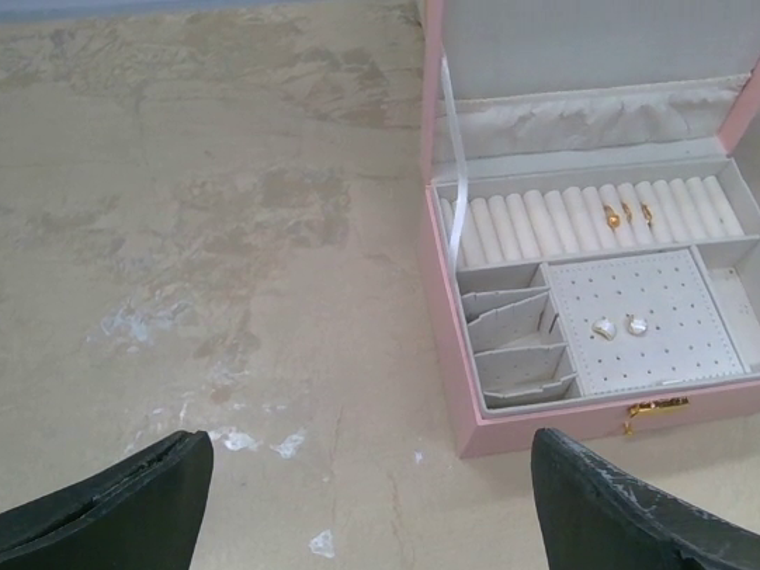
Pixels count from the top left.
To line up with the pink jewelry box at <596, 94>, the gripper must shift right.
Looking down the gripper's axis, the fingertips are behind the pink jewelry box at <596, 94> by 30.3 cm.
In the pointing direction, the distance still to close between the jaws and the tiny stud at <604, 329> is 17.7 cm.
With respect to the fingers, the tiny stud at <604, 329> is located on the right.
